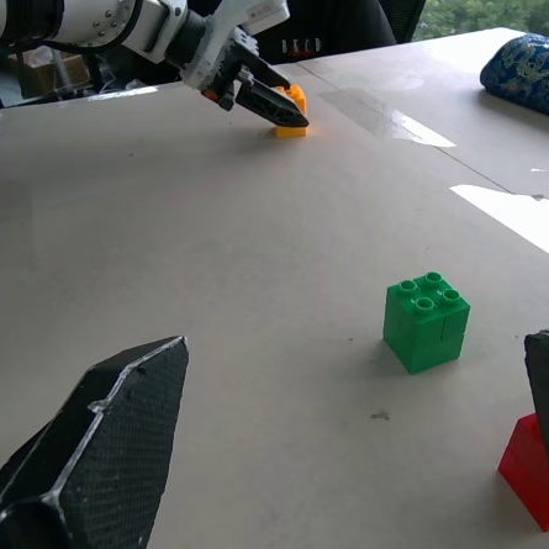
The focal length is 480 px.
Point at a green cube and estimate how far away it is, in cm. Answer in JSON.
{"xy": [426, 317], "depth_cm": 22.8}
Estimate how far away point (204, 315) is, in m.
0.288
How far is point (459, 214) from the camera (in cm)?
36.5
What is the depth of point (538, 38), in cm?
53.1
